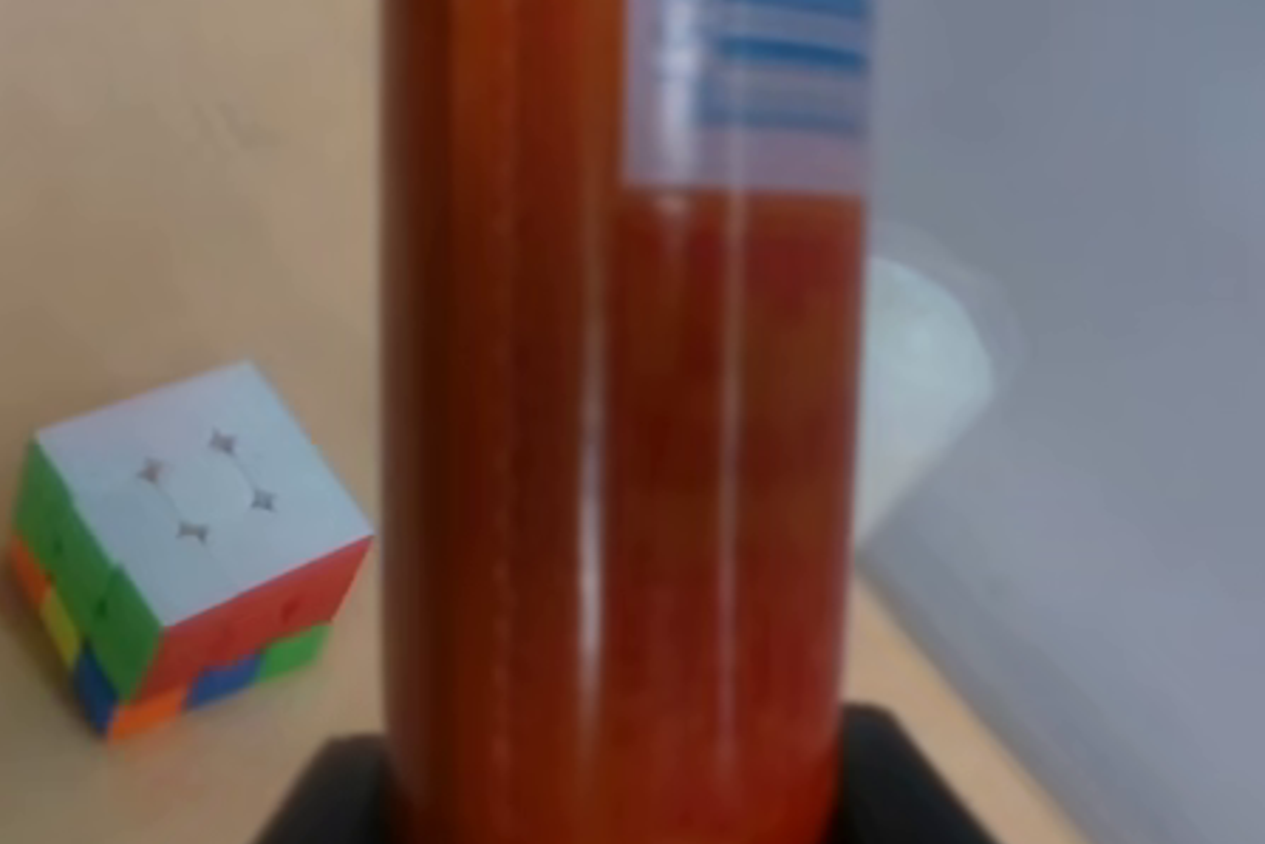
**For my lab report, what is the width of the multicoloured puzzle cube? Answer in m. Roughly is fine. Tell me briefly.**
Best guess: 0.08 m.

